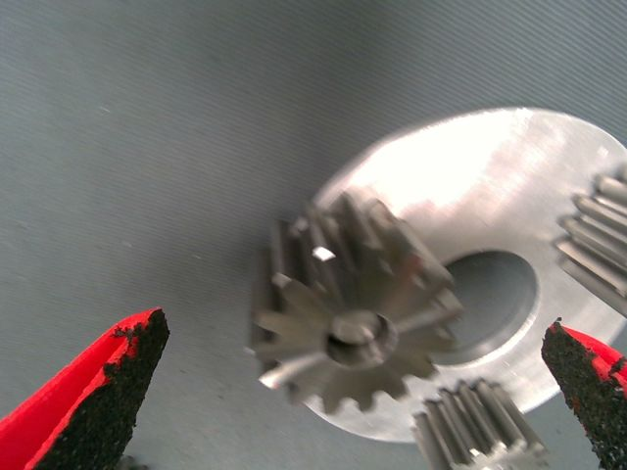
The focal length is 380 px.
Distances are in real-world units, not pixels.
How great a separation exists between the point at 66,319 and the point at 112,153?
0.06 m

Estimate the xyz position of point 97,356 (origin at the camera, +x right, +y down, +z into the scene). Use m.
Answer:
(-0.043, 0.023, 0.074)

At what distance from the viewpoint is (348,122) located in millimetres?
102

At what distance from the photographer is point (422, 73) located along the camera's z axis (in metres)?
0.10

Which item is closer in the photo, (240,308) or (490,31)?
(490,31)

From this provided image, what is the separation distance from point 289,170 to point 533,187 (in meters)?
0.07

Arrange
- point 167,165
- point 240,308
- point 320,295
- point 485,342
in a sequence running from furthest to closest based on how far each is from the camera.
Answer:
point 485,342 > point 240,308 > point 167,165 > point 320,295

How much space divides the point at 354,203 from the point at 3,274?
9.9 centimetres

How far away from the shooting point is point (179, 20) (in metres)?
0.09

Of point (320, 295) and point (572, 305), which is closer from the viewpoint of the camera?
point (320, 295)

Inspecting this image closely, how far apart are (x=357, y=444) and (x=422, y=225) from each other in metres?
0.11

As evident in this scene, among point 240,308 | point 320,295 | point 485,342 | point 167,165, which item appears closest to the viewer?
point 320,295

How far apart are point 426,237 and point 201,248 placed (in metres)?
0.07

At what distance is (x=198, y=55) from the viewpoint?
0.09 meters

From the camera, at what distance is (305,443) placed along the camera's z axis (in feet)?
0.54

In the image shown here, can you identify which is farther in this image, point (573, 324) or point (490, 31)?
point (573, 324)

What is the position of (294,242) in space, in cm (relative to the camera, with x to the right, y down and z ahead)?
(-0.7, 0.1, 9.8)

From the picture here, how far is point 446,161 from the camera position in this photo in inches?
4.04

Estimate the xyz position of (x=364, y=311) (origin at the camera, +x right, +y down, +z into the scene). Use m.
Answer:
(0.010, 0.016, 0.084)

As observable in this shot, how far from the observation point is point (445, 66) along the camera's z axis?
3.89 inches

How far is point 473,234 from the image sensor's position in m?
0.12

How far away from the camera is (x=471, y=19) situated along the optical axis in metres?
0.10

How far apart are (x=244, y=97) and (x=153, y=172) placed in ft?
0.10
